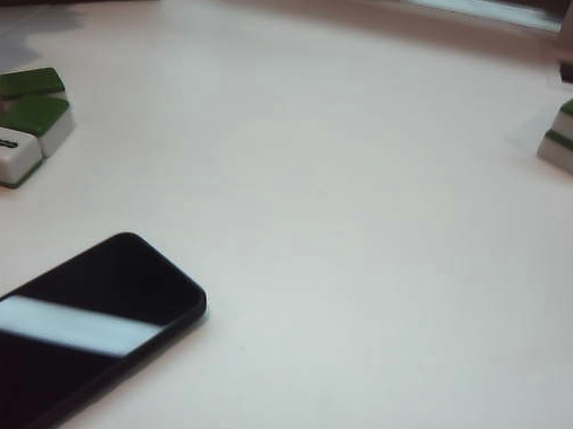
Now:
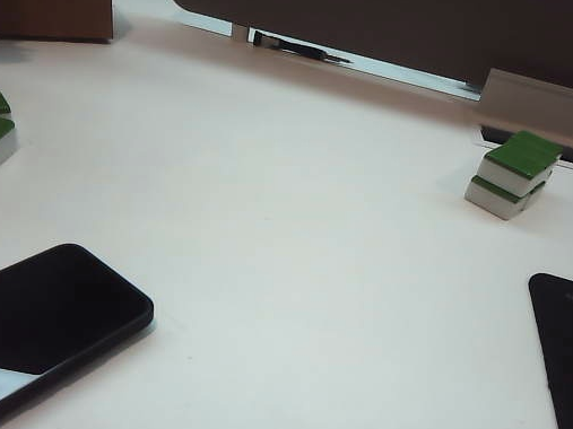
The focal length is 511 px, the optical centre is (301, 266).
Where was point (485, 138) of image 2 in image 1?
[564, 78]
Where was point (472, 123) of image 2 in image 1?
[551, 60]
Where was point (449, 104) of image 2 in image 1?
[525, 39]
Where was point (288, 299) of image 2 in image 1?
[340, 283]
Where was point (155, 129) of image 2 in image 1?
[206, 95]
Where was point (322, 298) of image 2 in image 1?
[375, 281]
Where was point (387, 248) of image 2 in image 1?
[446, 221]
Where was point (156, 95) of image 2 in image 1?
[207, 56]
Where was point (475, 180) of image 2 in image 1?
[549, 135]
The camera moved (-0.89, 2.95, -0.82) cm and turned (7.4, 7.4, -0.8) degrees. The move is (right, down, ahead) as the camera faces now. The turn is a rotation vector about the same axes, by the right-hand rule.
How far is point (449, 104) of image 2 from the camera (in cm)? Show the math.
Match in image 1: (525, 39)
Lens distortion: small
Without the rotation = (525, 39) rotated by (-7.4, -7.4, 0.8) degrees = (444, 125)
Parallax in y = 125 - 104 = 21 px
Pixels from centre = 125 - 266 = -141 px
Depth = (focal length * move down - pixels from centre * move ahead) / parallax = (511 * 2.95 - (-141) * (-0.82)) / 21 = (1507.45 - 115.62) / 21 = 1391.83 / 21 = 66.3 cm
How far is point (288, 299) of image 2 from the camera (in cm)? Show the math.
Match in image 1: (340, 283)
Lens distortion: small
Without the rotation = (340, 283) rotated by (-7.4, -7.4, 0.8) degrees = (273, 350)
Parallax in y = 350 - 299 = 51 px
Pixels from centre = 350 - 266 = 84 px
Depth = (focal length * move down - pixels from centre * move ahead) / parallax = (511 * 2.95 - 84 * (-0.82)) / 51 = (1507.45 - (-68.88)) / 51 = 1576.33 / 51 = 30.9 cm
